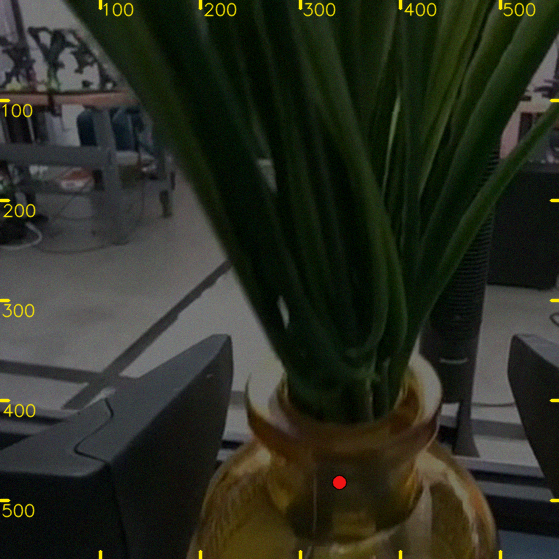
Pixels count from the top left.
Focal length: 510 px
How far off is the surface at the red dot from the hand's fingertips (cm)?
2.8
